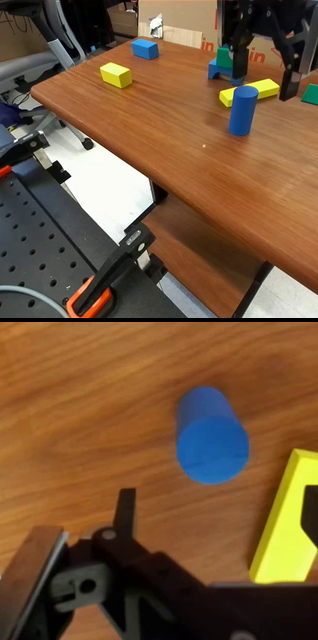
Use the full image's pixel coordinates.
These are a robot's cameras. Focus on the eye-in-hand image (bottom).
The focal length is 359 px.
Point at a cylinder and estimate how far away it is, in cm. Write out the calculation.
Pixel: (211, 444)
Opposite edges: (176, 436), (247, 435)
Apparent size = √((247 - 176)² + (436 - 435)²) = 71 px
Physical size ≈ 3.4 cm
Distance = focal length · physical size / apparent size = 359 · 3.4 / 71 = 17.2 cm
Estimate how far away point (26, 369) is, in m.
0.20
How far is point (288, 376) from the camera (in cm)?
20.8
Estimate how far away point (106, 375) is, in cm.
20.8
